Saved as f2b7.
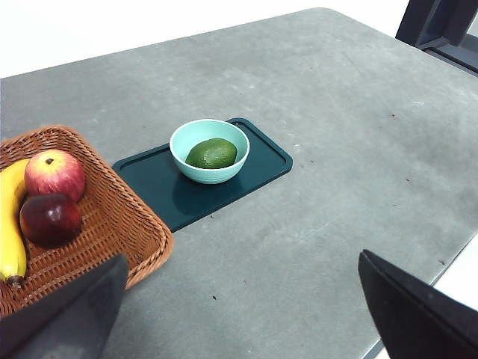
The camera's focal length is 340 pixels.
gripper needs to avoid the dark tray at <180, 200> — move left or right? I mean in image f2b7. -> right
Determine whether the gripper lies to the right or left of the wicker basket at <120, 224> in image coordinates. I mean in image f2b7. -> right
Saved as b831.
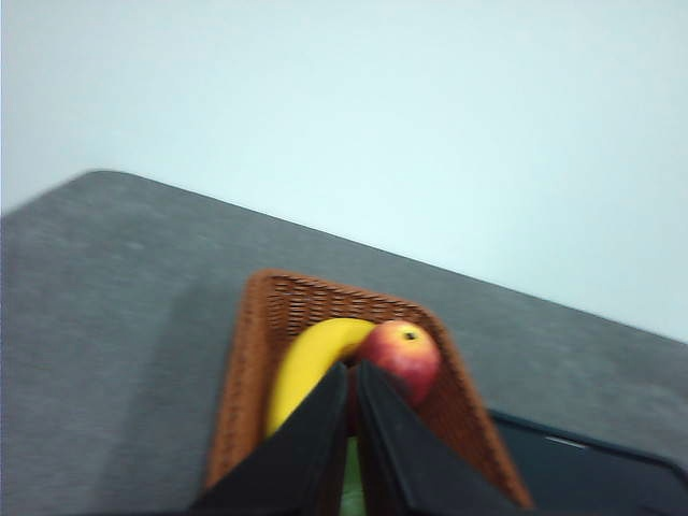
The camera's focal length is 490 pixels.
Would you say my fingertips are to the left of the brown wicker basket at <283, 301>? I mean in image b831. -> No
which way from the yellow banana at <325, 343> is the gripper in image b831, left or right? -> right
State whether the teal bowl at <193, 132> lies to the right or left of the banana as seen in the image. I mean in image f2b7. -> right
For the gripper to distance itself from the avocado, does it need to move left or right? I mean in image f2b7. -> right
